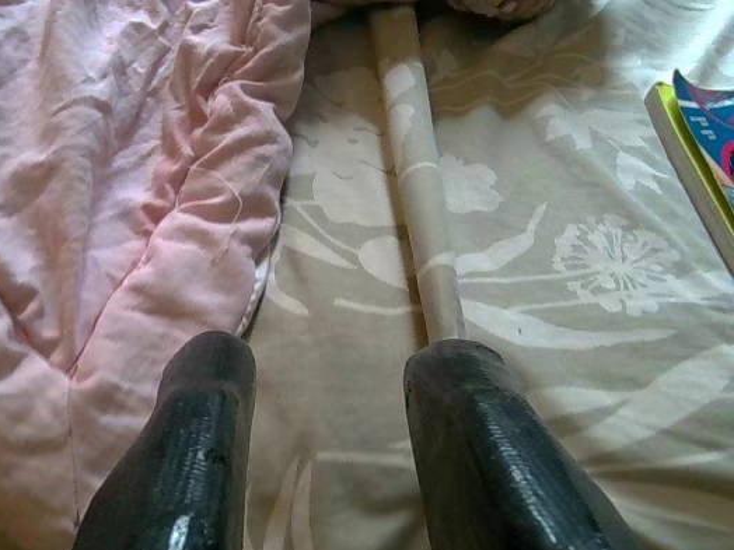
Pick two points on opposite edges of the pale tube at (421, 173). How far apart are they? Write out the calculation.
True size ≈ 2.0 cm
Edges: (396, 178), (439, 171)
Apparent size = √((439 - 396)² + (178 - 171)²) = 44 px
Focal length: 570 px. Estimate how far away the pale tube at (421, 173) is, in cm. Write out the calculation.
Distance from the camera = focal length · true size / apparent size = 570 · 2.0 / 44 = 25.9 cm
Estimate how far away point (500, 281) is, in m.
0.263
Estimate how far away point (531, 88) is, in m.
0.336
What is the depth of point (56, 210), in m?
0.217
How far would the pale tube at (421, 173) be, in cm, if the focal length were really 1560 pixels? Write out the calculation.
Distance from the camera = focal length · true size / apparent size = 1560 · 2.0 / 44 = 70.9 cm
